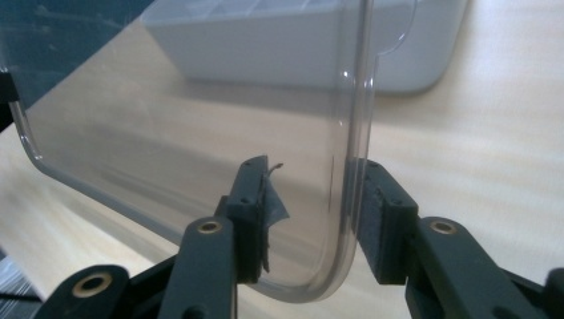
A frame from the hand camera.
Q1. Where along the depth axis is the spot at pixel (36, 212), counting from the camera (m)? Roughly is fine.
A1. 0.31m.

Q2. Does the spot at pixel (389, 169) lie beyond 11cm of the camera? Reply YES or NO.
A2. YES.

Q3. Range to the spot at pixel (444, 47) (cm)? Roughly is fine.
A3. 20cm.

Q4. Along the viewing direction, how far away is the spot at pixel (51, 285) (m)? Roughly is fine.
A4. 0.24m.

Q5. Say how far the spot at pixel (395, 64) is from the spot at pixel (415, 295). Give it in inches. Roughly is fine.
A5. 7in.

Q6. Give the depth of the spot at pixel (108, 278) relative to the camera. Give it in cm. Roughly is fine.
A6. 6cm.

